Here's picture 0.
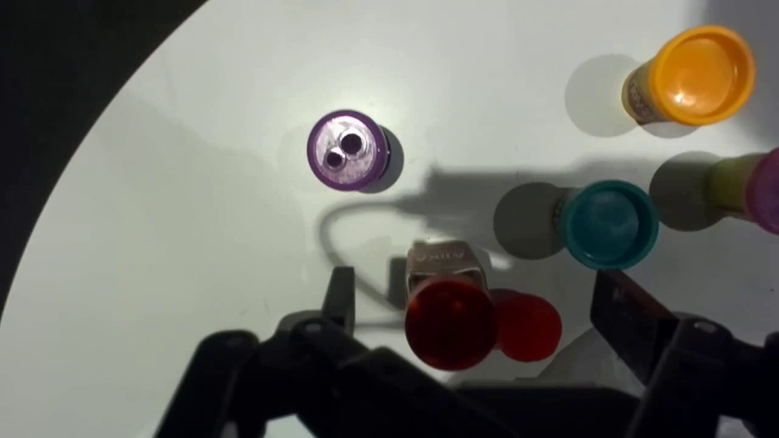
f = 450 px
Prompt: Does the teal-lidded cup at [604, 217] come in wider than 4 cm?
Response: yes

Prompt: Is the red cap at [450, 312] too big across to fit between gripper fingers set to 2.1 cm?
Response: yes

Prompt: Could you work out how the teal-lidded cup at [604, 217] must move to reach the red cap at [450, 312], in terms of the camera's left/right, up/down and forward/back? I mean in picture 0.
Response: left 9.3 cm, down 4.4 cm, back 4.9 cm

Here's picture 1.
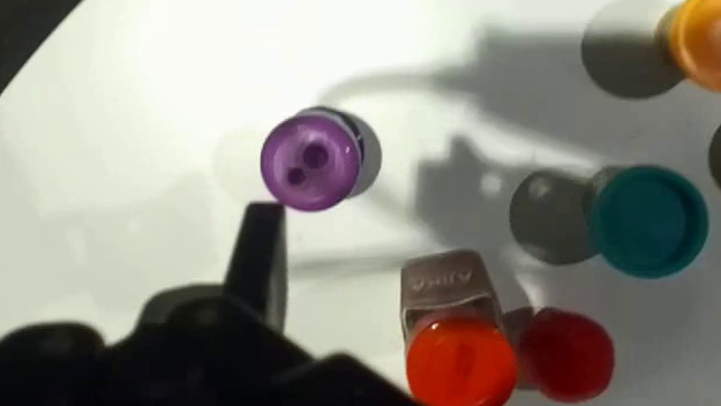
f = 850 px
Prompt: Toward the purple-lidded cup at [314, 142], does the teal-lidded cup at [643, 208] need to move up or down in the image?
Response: up

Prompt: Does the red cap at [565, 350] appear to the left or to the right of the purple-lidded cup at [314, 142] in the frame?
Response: right

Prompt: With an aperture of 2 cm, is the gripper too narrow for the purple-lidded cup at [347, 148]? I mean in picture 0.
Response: yes

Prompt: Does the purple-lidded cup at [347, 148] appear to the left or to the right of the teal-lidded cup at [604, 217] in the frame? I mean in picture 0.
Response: left

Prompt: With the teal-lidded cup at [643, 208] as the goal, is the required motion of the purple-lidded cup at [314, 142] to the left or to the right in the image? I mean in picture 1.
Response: right

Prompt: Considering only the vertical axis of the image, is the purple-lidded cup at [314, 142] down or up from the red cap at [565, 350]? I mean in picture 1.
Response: up

